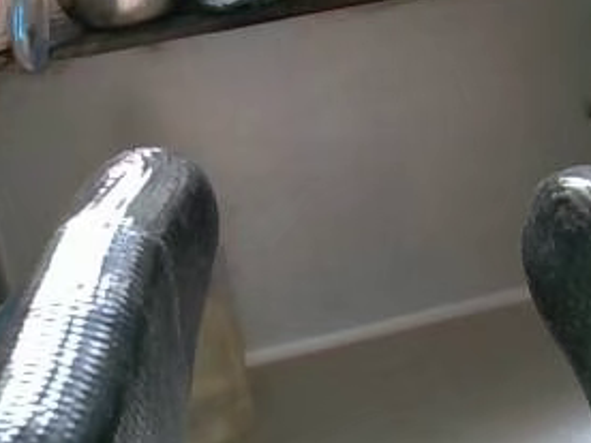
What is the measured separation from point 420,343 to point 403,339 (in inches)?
0.51

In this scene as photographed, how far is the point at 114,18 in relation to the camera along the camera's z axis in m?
0.48

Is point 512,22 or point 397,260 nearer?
point 512,22

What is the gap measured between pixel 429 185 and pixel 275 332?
145mm

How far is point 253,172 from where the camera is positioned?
53.9cm

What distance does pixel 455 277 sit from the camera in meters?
0.60

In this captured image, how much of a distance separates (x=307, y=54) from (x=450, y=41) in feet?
0.29

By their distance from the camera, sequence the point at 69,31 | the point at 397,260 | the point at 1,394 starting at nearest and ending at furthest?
the point at 1,394 → the point at 69,31 → the point at 397,260

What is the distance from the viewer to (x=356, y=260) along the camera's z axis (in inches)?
22.86

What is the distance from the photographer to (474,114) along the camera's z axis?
1.794 ft

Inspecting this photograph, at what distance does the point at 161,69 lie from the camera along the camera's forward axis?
49.8 centimetres

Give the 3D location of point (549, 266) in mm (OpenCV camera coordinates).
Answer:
(29, 5, 97)

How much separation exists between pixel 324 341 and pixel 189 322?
52.1 centimetres

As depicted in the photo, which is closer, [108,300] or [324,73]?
[108,300]

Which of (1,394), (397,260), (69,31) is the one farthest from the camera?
(397,260)

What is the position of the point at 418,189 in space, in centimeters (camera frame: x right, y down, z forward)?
(8.1, -2.2, 56.4)

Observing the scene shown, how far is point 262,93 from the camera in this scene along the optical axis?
0.52 m

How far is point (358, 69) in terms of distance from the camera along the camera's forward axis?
520mm

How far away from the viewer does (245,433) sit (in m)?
0.55

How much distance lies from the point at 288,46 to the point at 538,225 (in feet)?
1.38

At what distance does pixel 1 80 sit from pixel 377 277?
0.27 m

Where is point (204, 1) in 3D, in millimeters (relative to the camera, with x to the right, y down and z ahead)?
(-52, -126, 485)

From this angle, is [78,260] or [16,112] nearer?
[78,260]
